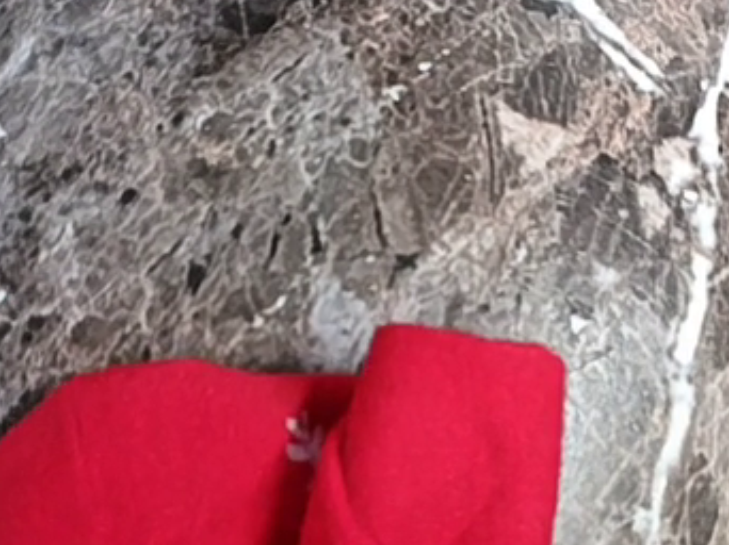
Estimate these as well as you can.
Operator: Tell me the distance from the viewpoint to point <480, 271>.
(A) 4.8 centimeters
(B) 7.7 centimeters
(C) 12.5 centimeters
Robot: (C) 12.5 centimeters
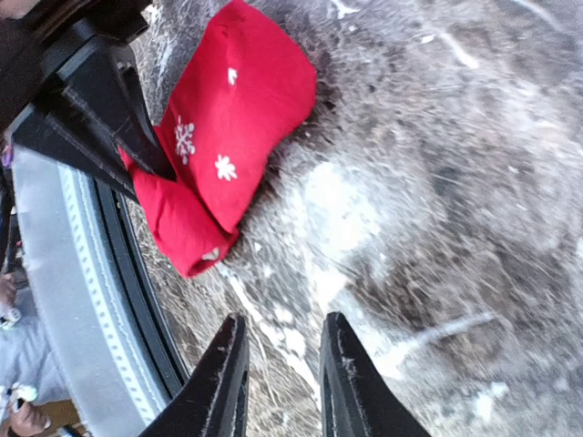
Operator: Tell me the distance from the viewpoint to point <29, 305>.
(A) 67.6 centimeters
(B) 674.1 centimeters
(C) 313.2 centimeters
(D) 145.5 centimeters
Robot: (A) 67.6 centimeters
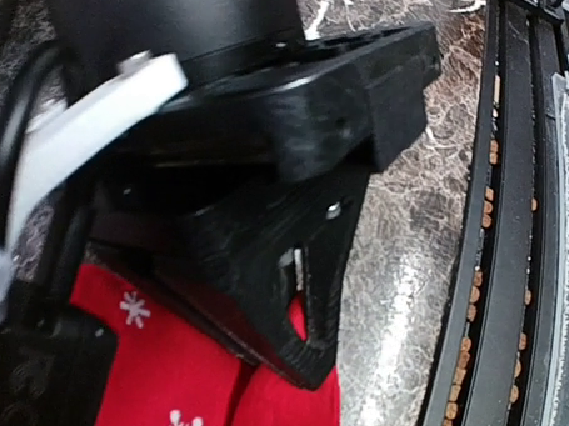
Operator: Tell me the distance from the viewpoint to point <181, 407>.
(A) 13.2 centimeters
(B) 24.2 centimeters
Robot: (A) 13.2 centimeters
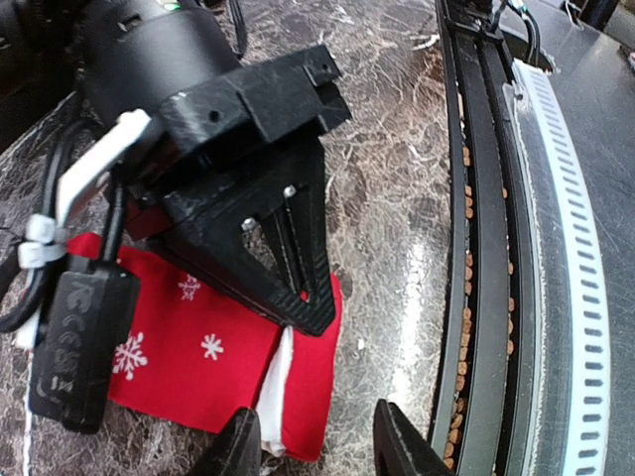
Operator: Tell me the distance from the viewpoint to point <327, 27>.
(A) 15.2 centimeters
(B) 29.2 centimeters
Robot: (B) 29.2 centimeters
